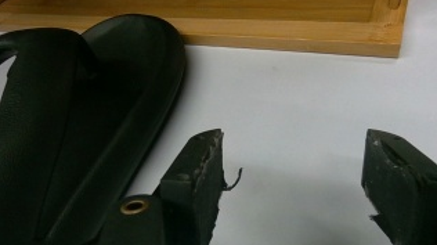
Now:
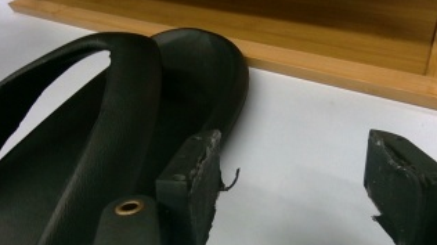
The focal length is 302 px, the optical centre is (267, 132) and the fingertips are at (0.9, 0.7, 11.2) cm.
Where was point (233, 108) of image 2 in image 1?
[165, 92]
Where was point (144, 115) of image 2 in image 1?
[51, 111]
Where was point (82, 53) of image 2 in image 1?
out of view
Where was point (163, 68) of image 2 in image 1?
[92, 60]
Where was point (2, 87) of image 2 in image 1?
out of view
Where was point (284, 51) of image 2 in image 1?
[222, 22]
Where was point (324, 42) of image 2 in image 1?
[265, 5]
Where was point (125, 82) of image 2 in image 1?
[26, 79]
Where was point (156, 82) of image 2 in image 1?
[69, 75]
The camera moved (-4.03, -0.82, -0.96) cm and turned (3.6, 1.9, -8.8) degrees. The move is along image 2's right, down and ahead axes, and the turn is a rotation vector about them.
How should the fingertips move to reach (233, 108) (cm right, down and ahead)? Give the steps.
Match in image 1: (165, 92)
Lens distortion: small
Corrected for the turn = (165, 92) rotated by (-3.6, -1.9, 8.8) degrees = (161, 95)
Shift in x = 161 - 233 = -72 px
Pixels from centre = 161 - 267 = -106 px
Depth = (focal length * move right - pixels from centre * move ahead) / shift = (302 * (-4.03) - (-106) * (-0.96)) / (-72) = (-1217.06 - 101.76) / (-72) = -1318.82 / (-72) = 18.3 cm
Right of the camera = (x - centre x) * depth / focal length = (233 - 267) * 18.3 / 302 = -2.1 cm
Down from the camera = (y - centre y) * depth / focal length = (108 - 132) * 18.3 / 302 = -1.5 cm
From the fingertips = (right, down, depth) - fingertips = (-2.1, -1.5, 18.3) - (0.9, 0.7, 11.2) = (-3.0, -2.2, 7.1) cm
Between the fingers? no
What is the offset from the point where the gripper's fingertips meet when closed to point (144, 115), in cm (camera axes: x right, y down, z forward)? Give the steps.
Match in image 1: (51, 111)
Lens distortion: small
Corrected for the turn = (51, 111) rotated by (-3.6, -1.9, 8.8) degrees = (41, 96)
Shift in x = 41 - 144 = -103 px
Pixels from centre = 41 - 267 = -226 px
Depth = (focal length * move right - pixels from centre * move ahead) / shift = (302 * (-4.03) - (-226) * (-0.96)) / (-103) = (-1217.06 - 216.96) / (-103) = -1434.02 / (-103) = 13.9 cm
Right of the camera = (x - centre x) * depth / focal length = (144 - 267) * 13.9 / 302 = -5.7 cm
Down from the camera = (y - centre y) * depth / focal length = (115 - 132) * 13.9 / 302 = -0.8 cm
From the fingertips = (right, down, depth) - fingertips = (-5.7, -0.8, 13.9) - (0.9, 0.7, 11.2) = (-6.6, -1.5, 2.7) cm
Between the fingers? no
